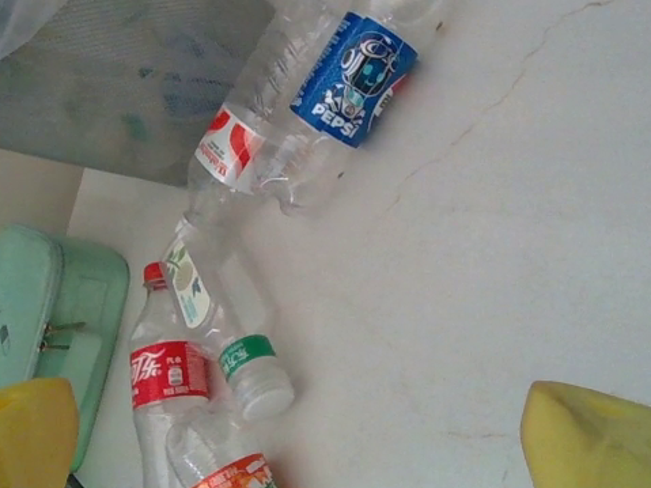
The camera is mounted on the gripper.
What distance separates the surface at x=491, y=358 from the surface at x=275, y=38? (Unit: centimeters) Digits only.
28.1

Where along the depth axis is the surface at x=275, y=38, counting from the camera? (Unit: centimeters) Digits only.
41.1

How far does the surface at x=640, y=144 lie from the point of view of this shot? (Unit: centimeters) Digits only.
26.9

What distance is the surface at x=491, y=358 from the camera at? (Unit: centimeters) Digits only.
30.0

The surface at x=447, y=195 from the surface at x=640, y=144, distance? (Unit: centimeters) Digits only.
10.6

Quick one: depth of the surface at x=396, y=446? (Unit: centimeters) Digits only.
32.8

Camera-to-surface at x=556, y=22 range? (Unit: centimeters) Digits only.
31.0

